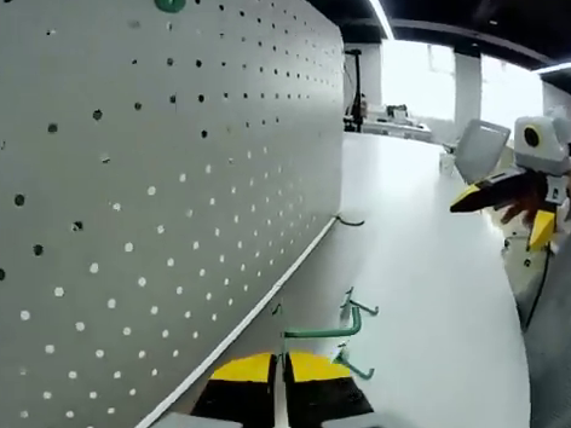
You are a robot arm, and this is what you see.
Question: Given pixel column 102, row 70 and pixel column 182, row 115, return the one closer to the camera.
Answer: pixel column 102, row 70

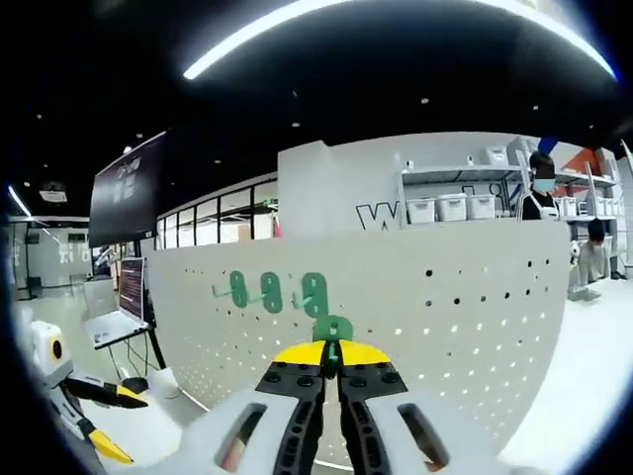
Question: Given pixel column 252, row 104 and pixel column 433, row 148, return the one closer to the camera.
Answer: pixel column 252, row 104

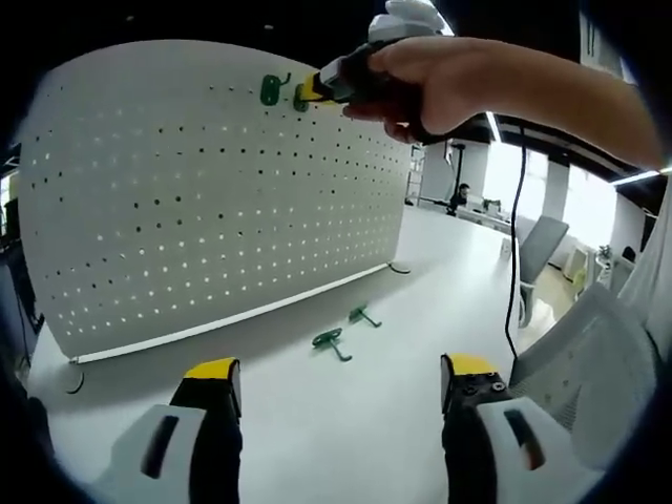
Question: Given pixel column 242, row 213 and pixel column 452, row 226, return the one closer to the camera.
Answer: pixel column 242, row 213

